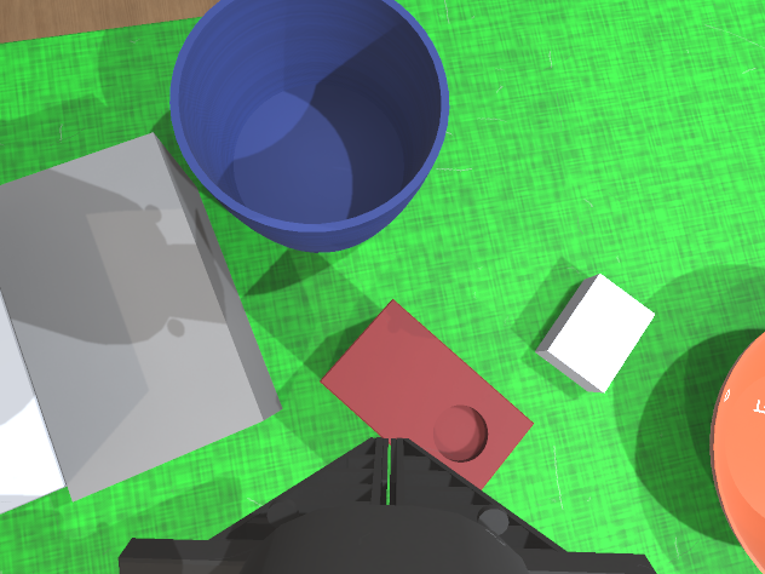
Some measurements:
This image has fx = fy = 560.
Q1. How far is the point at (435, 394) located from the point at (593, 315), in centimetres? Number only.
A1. 9.7

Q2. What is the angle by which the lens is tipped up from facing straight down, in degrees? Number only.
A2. 9

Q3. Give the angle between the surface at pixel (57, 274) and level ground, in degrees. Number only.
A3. 0

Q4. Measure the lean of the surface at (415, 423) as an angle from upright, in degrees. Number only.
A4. 90

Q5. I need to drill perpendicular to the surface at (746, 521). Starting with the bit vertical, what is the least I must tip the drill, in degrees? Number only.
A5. 46

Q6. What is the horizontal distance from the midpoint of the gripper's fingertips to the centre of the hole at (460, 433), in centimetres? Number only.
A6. 3.3

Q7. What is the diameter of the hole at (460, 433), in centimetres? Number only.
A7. 2.1

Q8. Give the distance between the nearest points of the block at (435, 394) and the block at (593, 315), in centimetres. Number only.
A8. 3.6

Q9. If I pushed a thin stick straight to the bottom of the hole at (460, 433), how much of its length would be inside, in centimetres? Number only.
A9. 0.5

